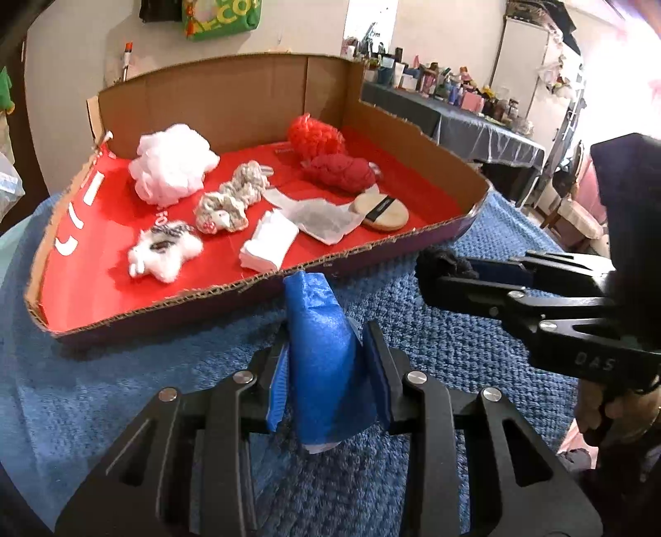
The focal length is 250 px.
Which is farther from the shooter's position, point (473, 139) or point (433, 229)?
point (473, 139)

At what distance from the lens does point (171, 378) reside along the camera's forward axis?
117 mm

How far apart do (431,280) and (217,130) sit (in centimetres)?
31.3

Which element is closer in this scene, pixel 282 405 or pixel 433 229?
pixel 282 405

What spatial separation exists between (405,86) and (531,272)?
1421 mm

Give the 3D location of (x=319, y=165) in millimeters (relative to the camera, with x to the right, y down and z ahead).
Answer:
(-9, -105, 257)

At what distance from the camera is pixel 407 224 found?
9.25 inches

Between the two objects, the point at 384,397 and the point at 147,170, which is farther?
the point at 147,170

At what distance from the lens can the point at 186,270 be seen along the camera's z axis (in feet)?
0.547

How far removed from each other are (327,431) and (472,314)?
88 mm

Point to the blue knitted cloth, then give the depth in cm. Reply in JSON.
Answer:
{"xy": [475, 351], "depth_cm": 15.3}

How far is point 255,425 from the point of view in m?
0.063

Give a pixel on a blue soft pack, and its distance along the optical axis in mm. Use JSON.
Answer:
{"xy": [320, 364], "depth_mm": 97}

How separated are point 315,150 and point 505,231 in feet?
0.841

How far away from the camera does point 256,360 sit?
0.299ft

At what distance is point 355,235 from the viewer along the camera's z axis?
21.3 cm

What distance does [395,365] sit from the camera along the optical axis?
0.086 metres

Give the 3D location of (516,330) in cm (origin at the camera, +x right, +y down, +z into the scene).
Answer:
(8.0, 2.8, 8.4)

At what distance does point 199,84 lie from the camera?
0.224 metres
